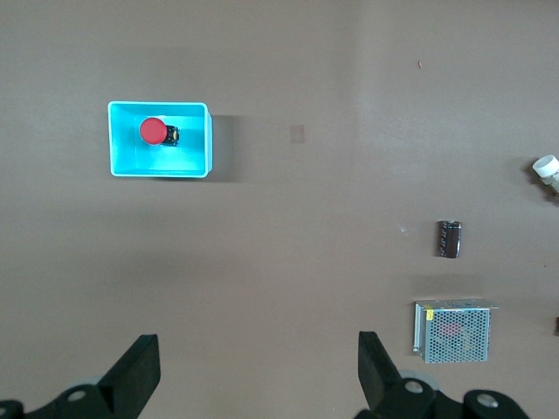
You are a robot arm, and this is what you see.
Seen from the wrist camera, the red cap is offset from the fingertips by 17.7 cm left.
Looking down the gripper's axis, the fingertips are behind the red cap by 33.5 cm.
